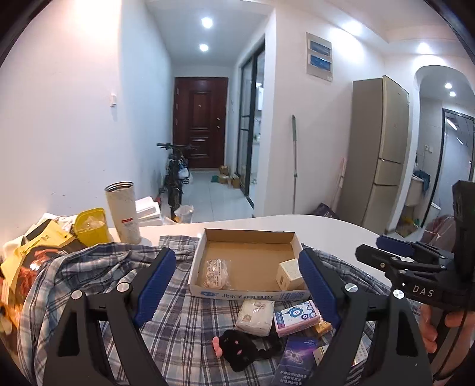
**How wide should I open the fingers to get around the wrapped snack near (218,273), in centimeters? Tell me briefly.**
The wrapped snack near (218,273) is roughly 4.3 centimeters across.

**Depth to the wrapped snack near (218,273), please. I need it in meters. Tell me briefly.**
The camera is separated from the wrapped snack near (218,273) by 0.317 meters.

